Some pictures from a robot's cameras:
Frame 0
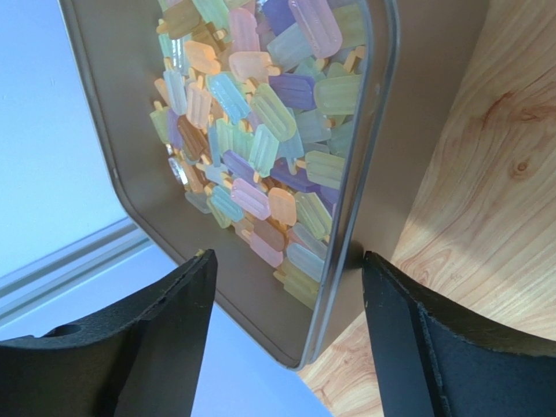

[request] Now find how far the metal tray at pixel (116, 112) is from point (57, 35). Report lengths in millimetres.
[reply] ~68 millimetres
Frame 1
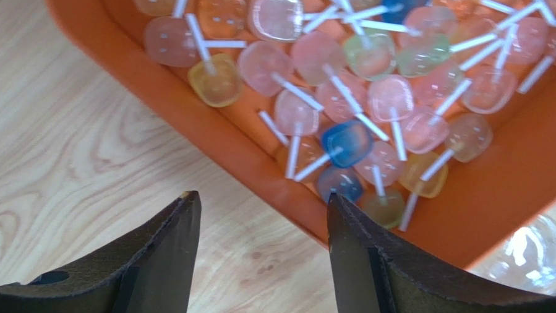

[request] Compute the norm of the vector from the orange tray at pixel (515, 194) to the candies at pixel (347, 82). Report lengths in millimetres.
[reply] ~85 millimetres
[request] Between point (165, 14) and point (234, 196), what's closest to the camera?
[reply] Point (165, 14)
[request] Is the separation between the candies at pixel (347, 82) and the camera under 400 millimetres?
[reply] Yes
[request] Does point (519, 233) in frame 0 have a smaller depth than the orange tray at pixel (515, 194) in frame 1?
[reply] Yes
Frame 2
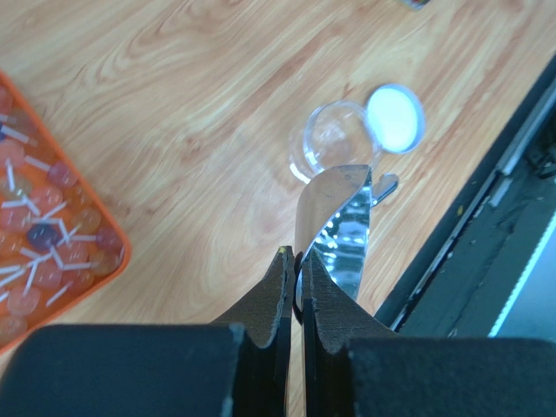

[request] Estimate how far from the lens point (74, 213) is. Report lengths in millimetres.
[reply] ~333 millimetres
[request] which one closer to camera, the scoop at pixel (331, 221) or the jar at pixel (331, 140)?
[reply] The scoop
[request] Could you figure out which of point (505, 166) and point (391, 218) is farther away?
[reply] Point (505, 166)
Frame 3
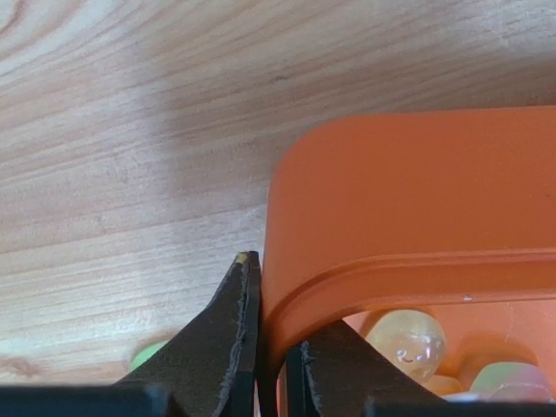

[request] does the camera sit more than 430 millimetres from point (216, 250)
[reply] No
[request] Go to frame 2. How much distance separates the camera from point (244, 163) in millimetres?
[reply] ~393 millimetres
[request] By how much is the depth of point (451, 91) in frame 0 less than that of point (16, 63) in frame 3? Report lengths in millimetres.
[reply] 48 millimetres
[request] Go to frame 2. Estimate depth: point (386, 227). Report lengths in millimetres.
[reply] ~446 millimetres
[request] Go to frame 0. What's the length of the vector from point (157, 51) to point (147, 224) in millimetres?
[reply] ~111 millimetres
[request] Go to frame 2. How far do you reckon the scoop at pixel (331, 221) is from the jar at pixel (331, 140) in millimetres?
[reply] ~308 millimetres
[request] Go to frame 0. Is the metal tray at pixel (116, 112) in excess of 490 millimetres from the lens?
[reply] No
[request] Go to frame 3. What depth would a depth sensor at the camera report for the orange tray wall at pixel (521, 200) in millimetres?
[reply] ~103 millimetres
